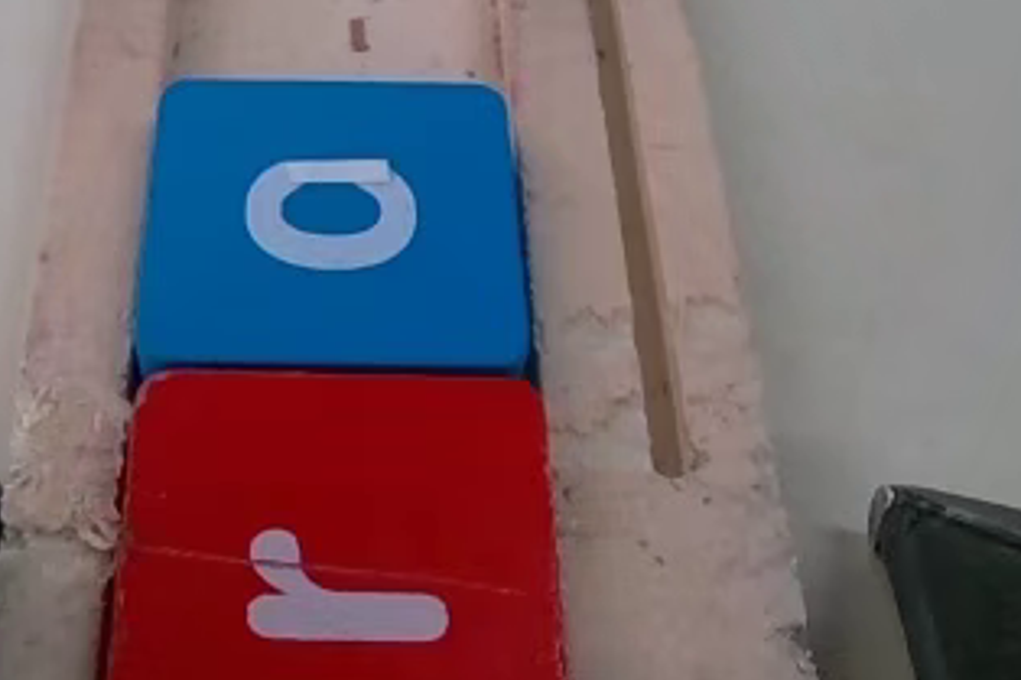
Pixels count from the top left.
the blue block at [333, 222] grasp width: 1.2 inches
sensor-to-blue block at [333, 222] distance: 4.2 inches
